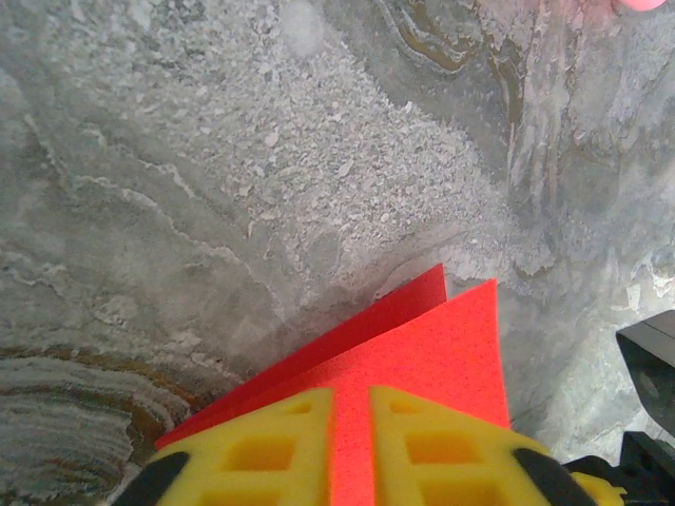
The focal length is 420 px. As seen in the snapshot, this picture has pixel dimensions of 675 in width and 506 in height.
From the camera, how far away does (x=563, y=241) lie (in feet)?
0.67

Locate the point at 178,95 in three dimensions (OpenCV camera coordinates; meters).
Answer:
(-0.032, -0.031, 0.081)

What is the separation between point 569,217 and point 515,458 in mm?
174

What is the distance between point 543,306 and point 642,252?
0.491 feet

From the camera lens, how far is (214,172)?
0.09 m

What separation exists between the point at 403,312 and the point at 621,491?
0.12 metres

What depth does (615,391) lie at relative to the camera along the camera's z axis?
301 mm

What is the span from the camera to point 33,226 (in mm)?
69

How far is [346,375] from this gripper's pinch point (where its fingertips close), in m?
0.03

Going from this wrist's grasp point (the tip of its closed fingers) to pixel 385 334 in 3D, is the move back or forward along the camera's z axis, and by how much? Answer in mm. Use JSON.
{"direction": "forward", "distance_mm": 32}

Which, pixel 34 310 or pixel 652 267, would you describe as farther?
pixel 652 267

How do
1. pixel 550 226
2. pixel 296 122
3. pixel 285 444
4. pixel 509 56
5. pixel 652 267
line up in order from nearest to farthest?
pixel 285 444
pixel 296 122
pixel 509 56
pixel 550 226
pixel 652 267

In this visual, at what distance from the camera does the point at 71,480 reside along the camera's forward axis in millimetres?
79

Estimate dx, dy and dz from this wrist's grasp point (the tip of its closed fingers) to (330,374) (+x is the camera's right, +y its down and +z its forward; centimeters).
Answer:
(-0.5, -0.1, 2.2)

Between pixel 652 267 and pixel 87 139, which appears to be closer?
pixel 87 139

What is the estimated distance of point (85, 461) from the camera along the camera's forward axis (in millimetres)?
80

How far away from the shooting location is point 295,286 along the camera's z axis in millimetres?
106

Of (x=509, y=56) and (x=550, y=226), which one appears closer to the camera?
(x=509, y=56)

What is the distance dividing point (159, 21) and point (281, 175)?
0.04 meters

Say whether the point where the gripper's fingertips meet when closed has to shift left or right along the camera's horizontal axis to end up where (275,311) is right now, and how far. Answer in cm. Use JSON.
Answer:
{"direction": "left", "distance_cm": 1.8}

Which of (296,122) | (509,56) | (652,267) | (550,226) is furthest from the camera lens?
(652,267)

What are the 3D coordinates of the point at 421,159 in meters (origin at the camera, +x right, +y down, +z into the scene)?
(0.024, -0.029, 0.128)

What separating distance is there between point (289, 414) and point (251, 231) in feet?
0.14

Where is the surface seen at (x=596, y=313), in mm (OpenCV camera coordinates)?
(154, 36, 249)

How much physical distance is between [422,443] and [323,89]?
8.2 cm

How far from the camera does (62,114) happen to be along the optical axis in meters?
0.07

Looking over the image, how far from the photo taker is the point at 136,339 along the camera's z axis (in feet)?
0.27
